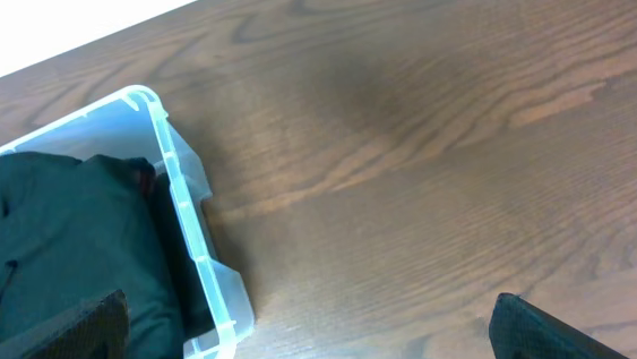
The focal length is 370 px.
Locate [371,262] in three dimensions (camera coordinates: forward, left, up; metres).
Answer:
(0.411, -0.059, -0.092)

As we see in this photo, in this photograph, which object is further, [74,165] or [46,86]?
[46,86]

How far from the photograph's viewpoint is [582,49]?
0.451 metres

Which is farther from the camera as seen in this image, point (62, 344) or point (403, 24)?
point (403, 24)

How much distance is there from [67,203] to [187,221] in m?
0.102

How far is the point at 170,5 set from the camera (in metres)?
0.545

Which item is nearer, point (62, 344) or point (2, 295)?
point (62, 344)

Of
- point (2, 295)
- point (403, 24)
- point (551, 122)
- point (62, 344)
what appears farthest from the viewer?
point (403, 24)

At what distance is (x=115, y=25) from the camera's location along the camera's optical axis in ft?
1.788

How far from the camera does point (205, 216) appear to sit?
45.1cm

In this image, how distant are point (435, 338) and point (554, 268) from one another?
0.144m

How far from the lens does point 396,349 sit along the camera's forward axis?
0.382 metres

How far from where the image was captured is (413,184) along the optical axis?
0.429 meters

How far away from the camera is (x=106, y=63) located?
1.757 feet

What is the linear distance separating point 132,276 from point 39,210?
0.343 ft

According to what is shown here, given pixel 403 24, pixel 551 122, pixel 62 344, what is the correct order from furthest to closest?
pixel 403 24 → pixel 551 122 → pixel 62 344

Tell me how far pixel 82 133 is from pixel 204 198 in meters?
0.152

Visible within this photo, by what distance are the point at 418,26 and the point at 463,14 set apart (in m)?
0.060

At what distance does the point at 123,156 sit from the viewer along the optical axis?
1.365 ft

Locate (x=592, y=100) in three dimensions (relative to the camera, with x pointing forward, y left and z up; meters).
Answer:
(0.431, -0.317, 0.092)

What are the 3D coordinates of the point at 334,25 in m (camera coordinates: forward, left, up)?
(0.505, -0.021, 0.210)

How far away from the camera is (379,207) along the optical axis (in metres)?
0.427

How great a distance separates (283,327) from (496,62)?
0.406m
